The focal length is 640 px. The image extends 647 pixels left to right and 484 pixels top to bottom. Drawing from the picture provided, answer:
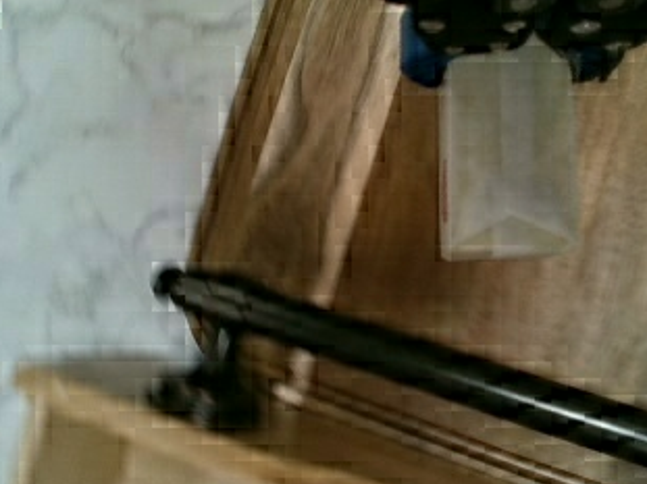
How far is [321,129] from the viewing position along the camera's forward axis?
0.365m

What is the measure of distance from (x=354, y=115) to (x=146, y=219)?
0.479 feet

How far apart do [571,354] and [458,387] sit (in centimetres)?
8.6

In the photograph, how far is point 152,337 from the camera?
0.398 metres

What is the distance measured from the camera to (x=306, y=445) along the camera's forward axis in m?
0.287

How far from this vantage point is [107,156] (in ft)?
1.369

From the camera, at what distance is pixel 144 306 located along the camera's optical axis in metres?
0.401

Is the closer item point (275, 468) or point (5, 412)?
point (275, 468)

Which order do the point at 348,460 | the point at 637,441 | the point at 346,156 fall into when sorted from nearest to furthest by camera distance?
the point at 637,441 → the point at 348,460 → the point at 346,156

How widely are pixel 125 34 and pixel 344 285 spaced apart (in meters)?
0.222

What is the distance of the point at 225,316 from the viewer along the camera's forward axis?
0.295 metres

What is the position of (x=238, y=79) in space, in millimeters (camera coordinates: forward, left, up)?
(398, 52, 100)

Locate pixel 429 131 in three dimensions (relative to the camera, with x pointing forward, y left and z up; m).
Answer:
(0.347, -0.058, 0.060)

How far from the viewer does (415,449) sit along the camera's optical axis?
0.331m

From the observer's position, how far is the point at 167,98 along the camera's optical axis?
0.410m

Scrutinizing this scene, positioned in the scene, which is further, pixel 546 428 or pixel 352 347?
pixel 352 347

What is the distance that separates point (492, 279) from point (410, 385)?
0.278 ft

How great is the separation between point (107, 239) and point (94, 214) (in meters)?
0.018

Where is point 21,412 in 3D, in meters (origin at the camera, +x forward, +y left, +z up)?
(0.417, 0.188, -0.107)

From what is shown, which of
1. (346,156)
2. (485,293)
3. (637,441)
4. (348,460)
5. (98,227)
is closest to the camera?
(637,441)

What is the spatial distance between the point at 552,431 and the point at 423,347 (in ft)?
0.202

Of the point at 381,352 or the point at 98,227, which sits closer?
the point at 381,352

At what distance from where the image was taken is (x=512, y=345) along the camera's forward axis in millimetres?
326
